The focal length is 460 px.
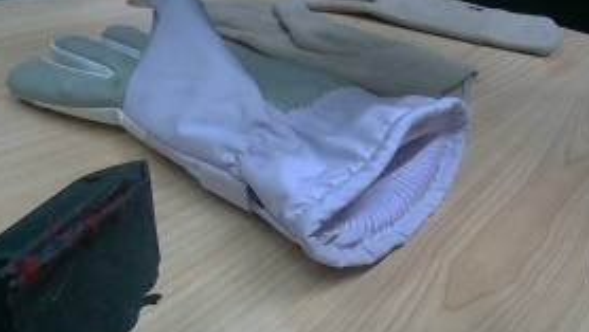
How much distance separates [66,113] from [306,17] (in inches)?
7.31

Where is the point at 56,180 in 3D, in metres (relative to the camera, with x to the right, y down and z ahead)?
(-0.107, 0.007, 0.217)

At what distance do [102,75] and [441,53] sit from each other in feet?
0.796

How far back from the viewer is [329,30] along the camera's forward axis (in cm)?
34.4

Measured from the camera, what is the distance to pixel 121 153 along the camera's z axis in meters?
0.235

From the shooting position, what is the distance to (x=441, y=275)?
0.169 meters

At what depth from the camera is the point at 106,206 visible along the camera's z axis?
0.075m

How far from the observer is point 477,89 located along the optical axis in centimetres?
30.2

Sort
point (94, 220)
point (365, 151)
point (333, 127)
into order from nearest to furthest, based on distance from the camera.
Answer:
point (94, 220) → point (365, 151) → point (333, 127)

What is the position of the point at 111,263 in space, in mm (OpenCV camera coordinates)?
(-29, 15, 75)

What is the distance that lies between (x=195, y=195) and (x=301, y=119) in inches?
2.28

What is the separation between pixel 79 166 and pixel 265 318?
12.7 cm

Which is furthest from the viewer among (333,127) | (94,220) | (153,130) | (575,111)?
(575,111)

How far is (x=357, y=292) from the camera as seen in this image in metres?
0.163

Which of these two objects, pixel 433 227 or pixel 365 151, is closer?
pixel 365 151

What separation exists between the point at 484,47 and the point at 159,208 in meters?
0.293

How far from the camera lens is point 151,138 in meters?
0.220

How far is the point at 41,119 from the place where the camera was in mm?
262

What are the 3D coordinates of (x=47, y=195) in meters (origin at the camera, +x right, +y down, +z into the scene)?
(-0.106, 0.013, 0.208)

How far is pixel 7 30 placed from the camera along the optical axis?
377mm

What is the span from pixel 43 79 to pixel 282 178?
0.176m

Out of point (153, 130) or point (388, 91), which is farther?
point (388, 91)

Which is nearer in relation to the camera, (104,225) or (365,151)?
(104,225)
